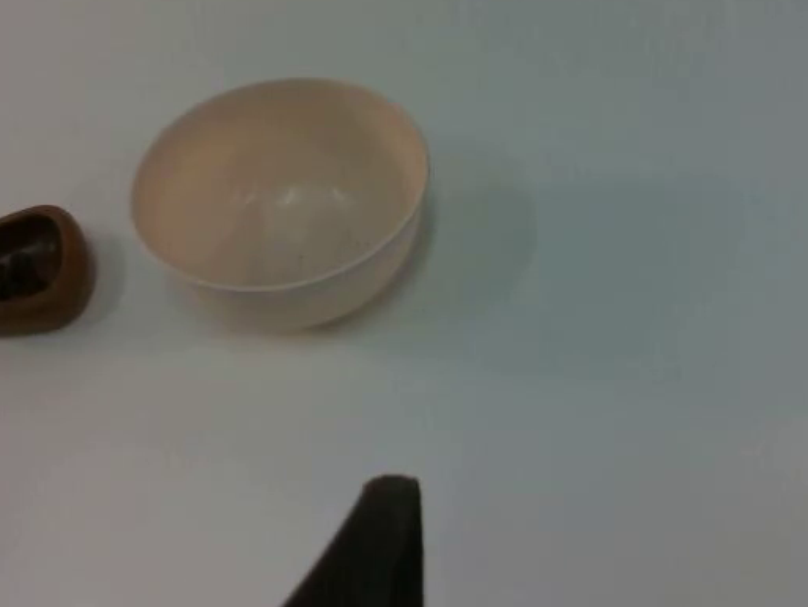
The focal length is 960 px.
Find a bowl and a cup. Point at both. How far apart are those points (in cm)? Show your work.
Bowl: pixel (282, 205), depth ≈ 54.4 cm
Cup: pixel (21, 270), depth ≈ 51.5 cm
Gap across the image ≈ 13.8 cm
Depth gap = 54.4 - 51.5 = 2.9 cm
Total distance = √(gap across the image² + depth gap²) = √(13.8² + 2.9²) = 14.1 cm
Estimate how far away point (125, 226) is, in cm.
54.6
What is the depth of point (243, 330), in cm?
49.1
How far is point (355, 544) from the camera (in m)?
0.098
